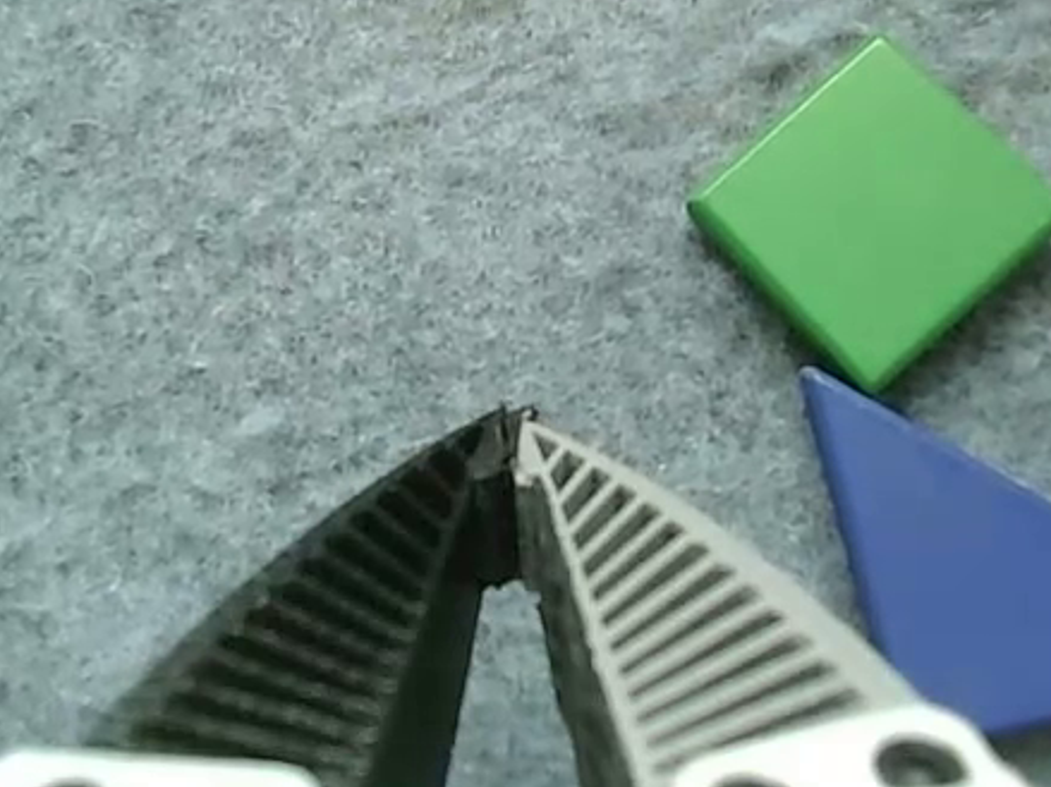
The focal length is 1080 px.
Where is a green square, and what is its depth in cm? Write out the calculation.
Location: (884, 209)
Endpoints: (776, 310), (975, 116)
Apparent span = sqrt((975 - 776)**2 + (310 - 116)**2) = 278 px
True span ~ 3.6 cm
Depth = focal length * true span / apparent span = 1080 * 3.6 / 278 = 14.0 cm
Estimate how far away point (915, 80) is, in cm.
14.2
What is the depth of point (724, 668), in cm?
8.3
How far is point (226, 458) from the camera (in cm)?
15.7
